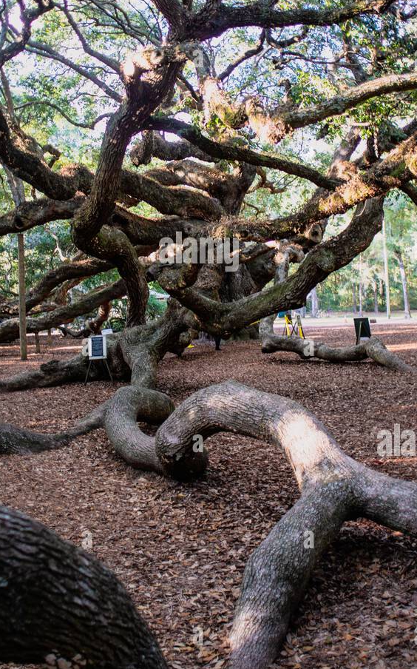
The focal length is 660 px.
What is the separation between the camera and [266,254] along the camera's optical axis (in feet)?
52.1

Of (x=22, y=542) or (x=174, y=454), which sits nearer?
(x=22, y=542)

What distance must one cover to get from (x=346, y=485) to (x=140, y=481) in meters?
2.49

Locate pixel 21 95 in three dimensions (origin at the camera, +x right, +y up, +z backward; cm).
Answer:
(-524, 669, -1798)

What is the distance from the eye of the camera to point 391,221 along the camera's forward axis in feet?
129

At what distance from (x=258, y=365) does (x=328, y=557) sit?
7.96 metres

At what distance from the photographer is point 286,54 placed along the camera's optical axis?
471 inches

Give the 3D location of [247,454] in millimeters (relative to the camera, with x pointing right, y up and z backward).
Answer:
(412, -1263, -7139)

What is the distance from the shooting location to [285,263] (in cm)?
1482

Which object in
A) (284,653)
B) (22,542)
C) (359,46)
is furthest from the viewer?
(359,46)

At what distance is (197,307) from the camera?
10.3m

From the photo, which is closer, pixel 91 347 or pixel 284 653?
pixel 284 653

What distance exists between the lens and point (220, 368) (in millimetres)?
12294

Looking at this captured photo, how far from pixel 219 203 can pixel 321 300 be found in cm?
5618

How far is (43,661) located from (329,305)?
7010 cm

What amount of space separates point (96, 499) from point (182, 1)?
9422 mm

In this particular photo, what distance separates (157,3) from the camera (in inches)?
300

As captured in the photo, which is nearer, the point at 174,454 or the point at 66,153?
the point at 174,454

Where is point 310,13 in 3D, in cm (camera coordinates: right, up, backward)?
(126, 398, -793)

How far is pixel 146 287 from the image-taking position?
42.6ft

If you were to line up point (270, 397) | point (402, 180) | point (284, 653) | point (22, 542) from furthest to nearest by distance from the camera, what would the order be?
point (402, 180), point (270, 397), point (284, 653), point (22, 542)

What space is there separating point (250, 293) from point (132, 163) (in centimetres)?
426

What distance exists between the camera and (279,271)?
1668cm
